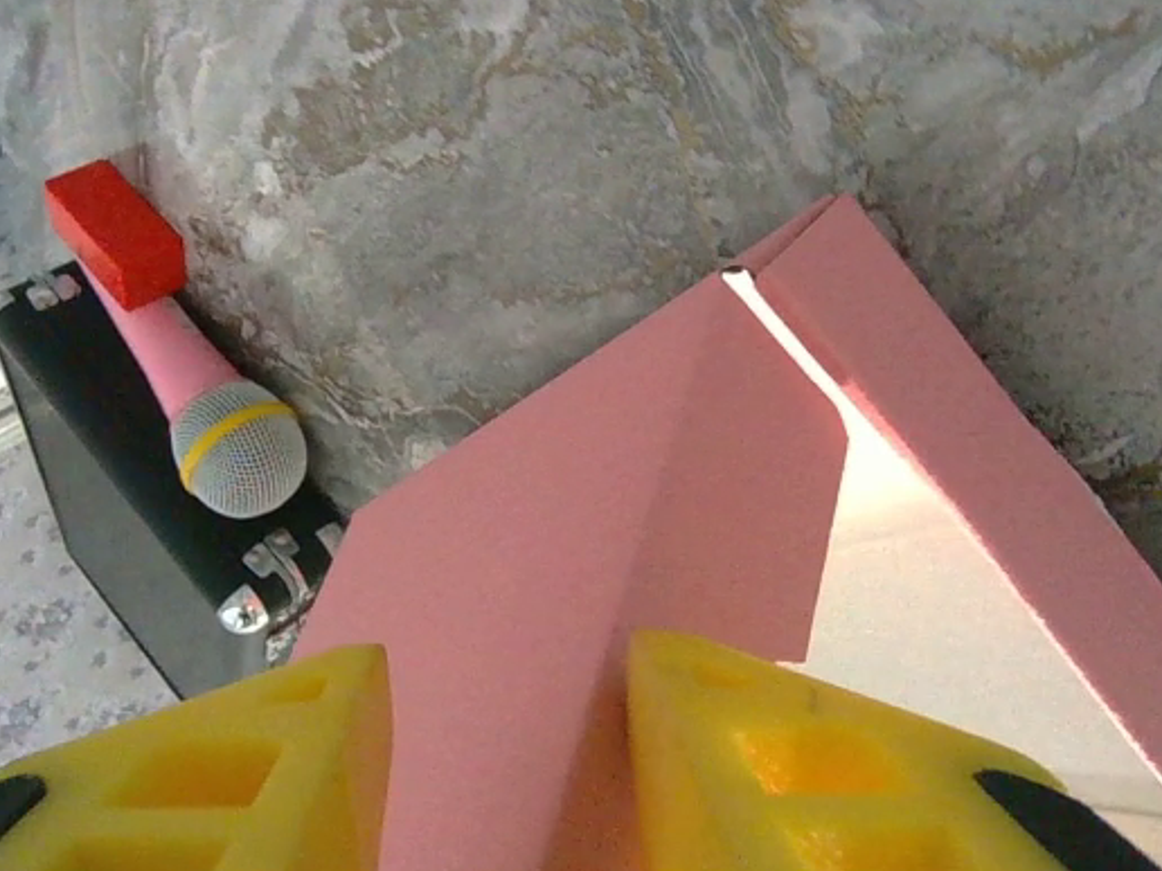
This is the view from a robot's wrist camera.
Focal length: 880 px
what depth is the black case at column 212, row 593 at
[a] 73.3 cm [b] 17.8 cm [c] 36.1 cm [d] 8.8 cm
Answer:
[c] 36.1 cm
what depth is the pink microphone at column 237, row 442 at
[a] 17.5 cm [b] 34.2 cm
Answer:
[b] 34.2 cm
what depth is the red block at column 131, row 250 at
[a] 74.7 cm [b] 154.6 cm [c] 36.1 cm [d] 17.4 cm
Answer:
[c] 36.1 cm
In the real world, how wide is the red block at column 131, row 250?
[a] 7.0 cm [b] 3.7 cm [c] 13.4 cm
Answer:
[b] 3.7 cm
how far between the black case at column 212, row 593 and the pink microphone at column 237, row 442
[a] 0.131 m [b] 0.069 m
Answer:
[b] 0.069 m
